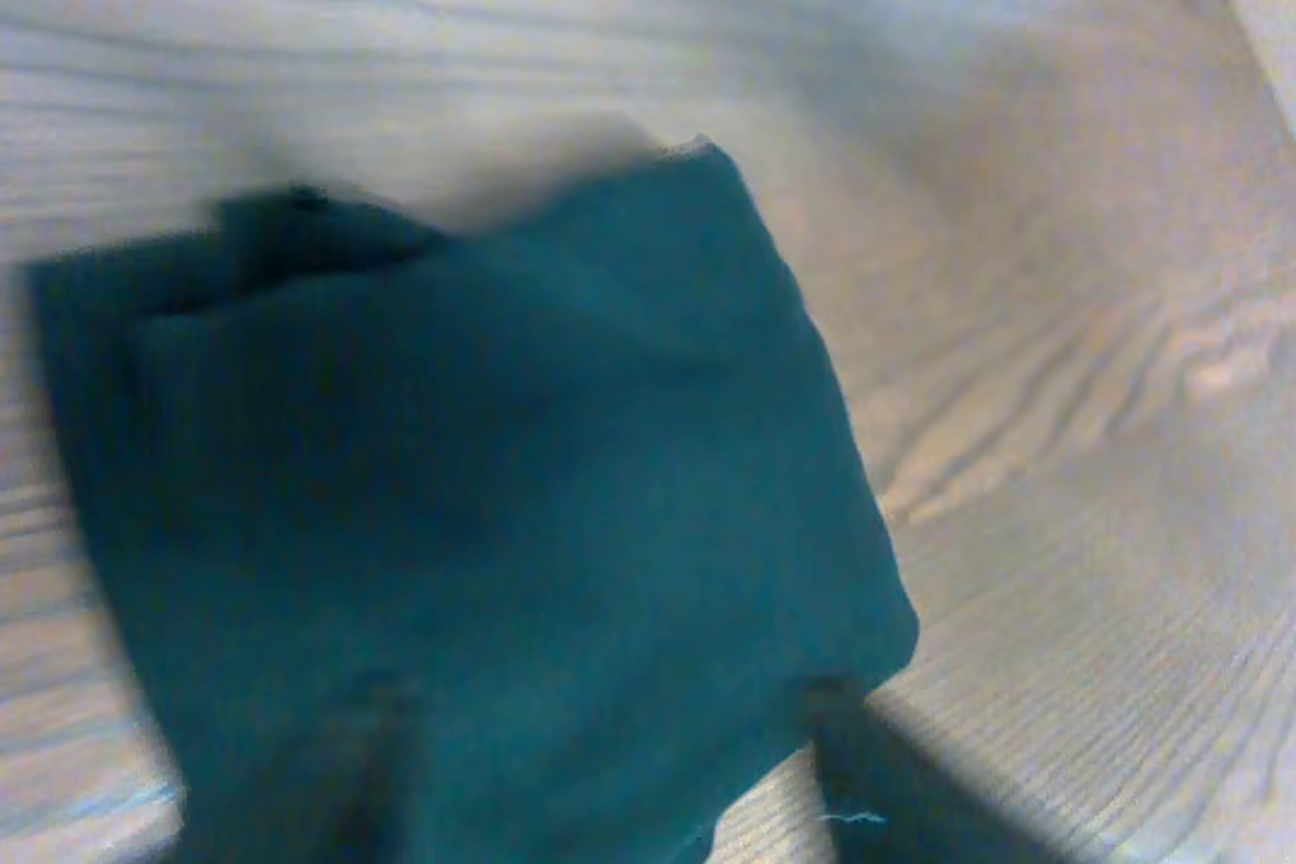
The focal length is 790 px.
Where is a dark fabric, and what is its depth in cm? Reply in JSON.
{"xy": [462, 462], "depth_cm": 22.7}
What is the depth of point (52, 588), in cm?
18.9
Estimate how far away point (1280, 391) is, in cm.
47.0
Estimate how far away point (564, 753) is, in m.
0.219
